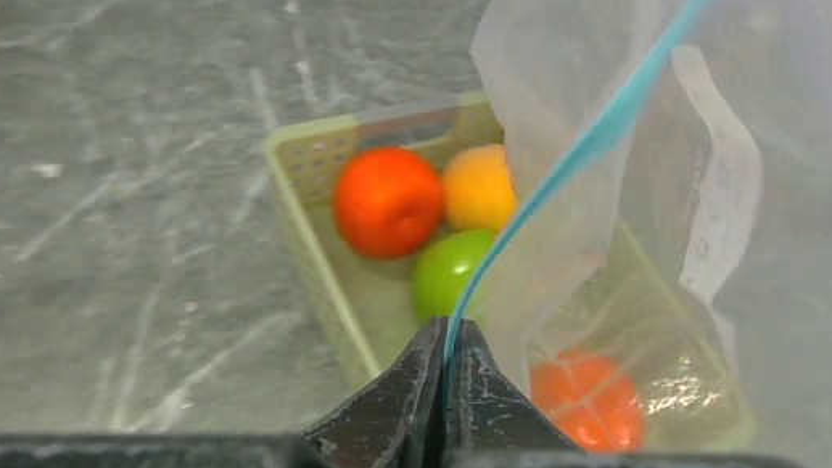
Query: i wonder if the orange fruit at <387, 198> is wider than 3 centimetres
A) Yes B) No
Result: A) Yes
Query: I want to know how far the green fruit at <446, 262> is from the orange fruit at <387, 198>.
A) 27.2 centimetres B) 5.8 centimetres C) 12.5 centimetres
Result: B) 5.8 centimetres
